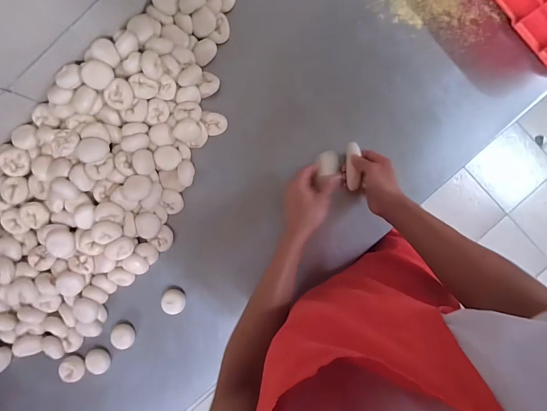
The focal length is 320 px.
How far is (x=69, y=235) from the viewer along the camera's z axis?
23.43 inches

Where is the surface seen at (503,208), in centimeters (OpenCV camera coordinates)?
(103.7, 1.2, 144.6)

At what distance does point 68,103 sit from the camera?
573 millimetres

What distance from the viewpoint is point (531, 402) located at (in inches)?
7.21

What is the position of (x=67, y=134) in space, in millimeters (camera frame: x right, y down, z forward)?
(-376, -130, 584)

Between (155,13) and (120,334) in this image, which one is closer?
(155,13)

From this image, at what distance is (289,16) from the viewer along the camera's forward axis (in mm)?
610

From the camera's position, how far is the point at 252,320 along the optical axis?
1.514 feet

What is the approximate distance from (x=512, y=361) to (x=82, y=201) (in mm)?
632

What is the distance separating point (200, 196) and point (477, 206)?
4.451ft

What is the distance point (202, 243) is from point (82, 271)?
0.234 m

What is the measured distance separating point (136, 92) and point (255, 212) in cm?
30.9

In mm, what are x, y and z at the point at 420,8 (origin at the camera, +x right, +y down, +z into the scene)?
(281, -376, 612)

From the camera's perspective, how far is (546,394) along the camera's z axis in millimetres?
183

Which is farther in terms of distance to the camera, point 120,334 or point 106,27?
point 120,334

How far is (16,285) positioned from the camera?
0.612m

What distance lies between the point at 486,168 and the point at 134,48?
1.477m

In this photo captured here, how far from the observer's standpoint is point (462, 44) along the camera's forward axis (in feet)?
2.008

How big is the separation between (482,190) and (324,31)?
1.221 meters

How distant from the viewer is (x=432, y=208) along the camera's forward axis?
1.481 meters
